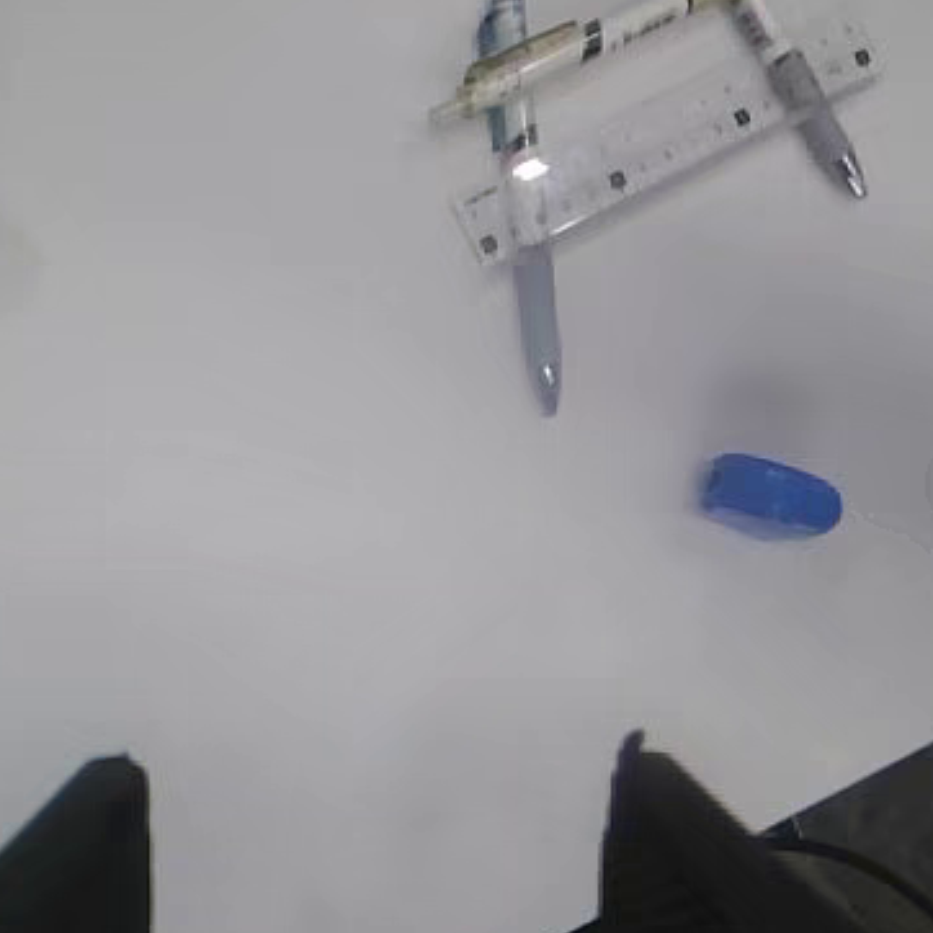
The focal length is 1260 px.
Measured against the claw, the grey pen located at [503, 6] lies right.
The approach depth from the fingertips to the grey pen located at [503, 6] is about 14 in.
